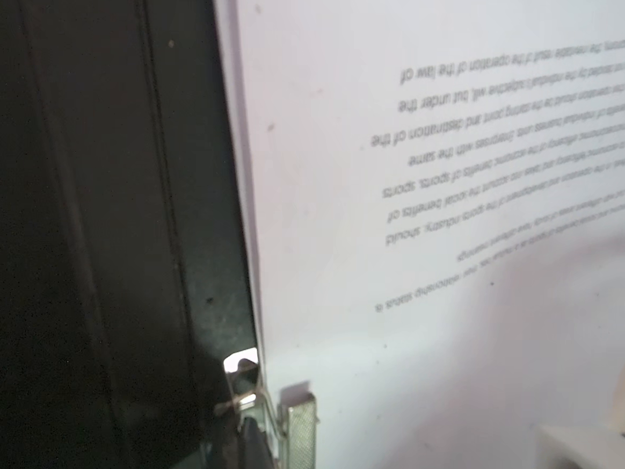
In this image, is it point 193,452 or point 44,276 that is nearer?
point 44,276

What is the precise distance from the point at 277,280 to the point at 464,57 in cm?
7.4

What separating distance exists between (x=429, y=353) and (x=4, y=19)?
14.1 centimetres

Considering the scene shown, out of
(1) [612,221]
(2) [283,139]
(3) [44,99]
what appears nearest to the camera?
(3) [44,99]

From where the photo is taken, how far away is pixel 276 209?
84 mm

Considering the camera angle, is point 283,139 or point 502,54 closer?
point 283,139

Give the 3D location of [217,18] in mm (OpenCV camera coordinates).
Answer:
(-19, -39, 67)

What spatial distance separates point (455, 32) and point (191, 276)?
88 millimetres

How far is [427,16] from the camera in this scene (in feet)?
0.31

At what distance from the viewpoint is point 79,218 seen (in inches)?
2.35

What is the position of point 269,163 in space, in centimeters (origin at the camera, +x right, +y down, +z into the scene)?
(-1.0, -1.5, 8.0)

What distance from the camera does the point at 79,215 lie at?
6.0 cm

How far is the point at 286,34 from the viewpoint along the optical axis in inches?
2.93

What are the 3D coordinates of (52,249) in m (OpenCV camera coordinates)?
(-0.048, 0.003, 0.058)

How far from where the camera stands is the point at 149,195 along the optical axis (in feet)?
0.22

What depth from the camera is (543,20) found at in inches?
4.80

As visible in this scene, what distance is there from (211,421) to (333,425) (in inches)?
1.69

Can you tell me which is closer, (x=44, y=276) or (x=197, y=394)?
(x=44, y=276)

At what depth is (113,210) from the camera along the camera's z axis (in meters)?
0.06

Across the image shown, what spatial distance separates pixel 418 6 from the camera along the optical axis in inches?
3.65

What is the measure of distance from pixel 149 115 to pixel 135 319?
1.55 inches

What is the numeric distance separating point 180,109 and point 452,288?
103 mm

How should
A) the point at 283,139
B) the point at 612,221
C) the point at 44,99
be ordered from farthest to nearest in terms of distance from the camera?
the point at 612,221
the point at 283,139
the point at 44,99
